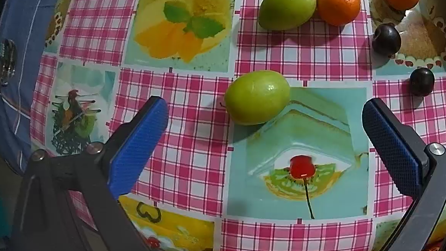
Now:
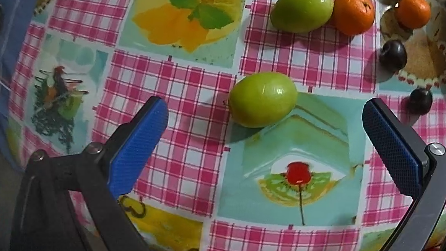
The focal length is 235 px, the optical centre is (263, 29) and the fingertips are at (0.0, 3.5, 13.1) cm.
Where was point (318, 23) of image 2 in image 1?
[301, 18]
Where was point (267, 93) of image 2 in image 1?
[257, 90]
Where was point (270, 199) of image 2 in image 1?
[276, 195]
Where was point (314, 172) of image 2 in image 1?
[318, 164]
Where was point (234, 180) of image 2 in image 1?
[240, 178]
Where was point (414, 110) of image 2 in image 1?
[417, 91]
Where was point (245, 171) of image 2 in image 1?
[249, 168]
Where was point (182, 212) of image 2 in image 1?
[194, 214]
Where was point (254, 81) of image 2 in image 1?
[245, 81]
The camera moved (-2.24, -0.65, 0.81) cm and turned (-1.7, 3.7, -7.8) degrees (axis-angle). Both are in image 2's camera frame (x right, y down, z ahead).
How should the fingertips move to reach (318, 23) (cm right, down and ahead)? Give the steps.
In image 1: (301, 18)
Lens distortion: small
Corrected for the turn = (301, 18) rotated by (1.7, -3.7, 7.8) degrees = (287, 15)
Shift in x = 287 - 318 = -31 px
Pixels from centre = 287 - 263 = 24 px
Depth = (focal length * move right - pixels from centre * move ahead) / shift = (235 * (-2.24) - 24 * 0.81) / (-31) = (-526.4 - 19.44) / (-31) = -545.84 / (-31) = 17.6 cm
Right of the camera = (x - centre x) * depth / focal length = (318 - 263) * 17.6 / 235 = 4.1 cm
Down from the camera = (y - centre y) * depth / focal length = (23 - 29) * 17.6 / 235 = -0.4 cm
Offset = (right, down, depth) - fingertips = (4.1, -0.4, 17.6) - (0.0, 3.5, 13.1) = (4.1, -3.9, 4.5) cm
Would closing now pinch that exact spot? no
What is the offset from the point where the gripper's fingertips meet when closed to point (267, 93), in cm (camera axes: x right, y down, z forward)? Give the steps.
In image 1: (257, 90)
Lens distortion: small
Corrected for the turn = (257, 90) rotated by (1.7, -3.7, 7.8) degrees = (234, 81)
Shift in x = 234 - 267 = -33 px
Pixels from centre = 234 - 263 = -29 px
Depth = (focal length * move right - pixels from centre * move ahead) / shift = (235 * (-2.24) - (-29) * 0.81) / (-33) = (-526.4 - (-23.49)) / (-33) = -502.91 / (-33) = 15.2 cm
Right of the camera ≈ 0.3 cm
Down from the camera ≈ 4.3 cm
Offset = (right, down, depth) - fingertips = (0.3, 4.3, 15.2) - (0.0, 3.5, 13.1) = (0.3, 0.8, 2.1) cm
Would closing now pinch that exact spot? no
